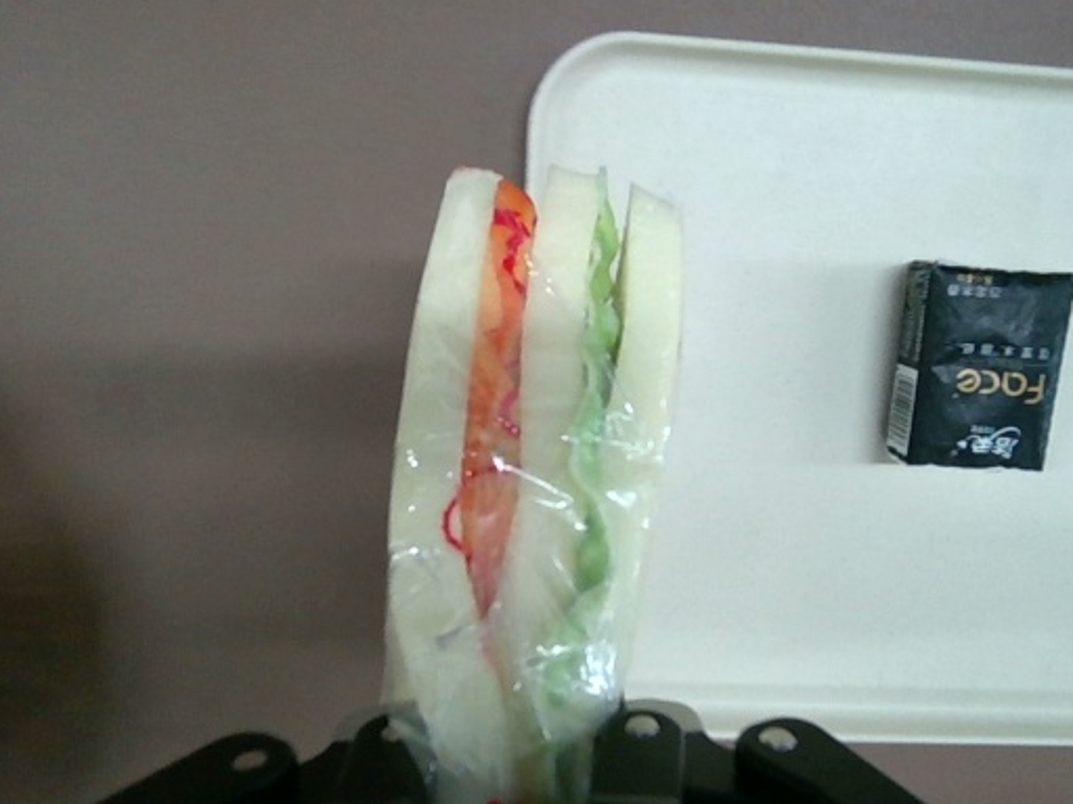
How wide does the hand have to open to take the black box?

Approx. 5.6 centimeters

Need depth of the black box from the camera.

Approx. 28.9 centimeters

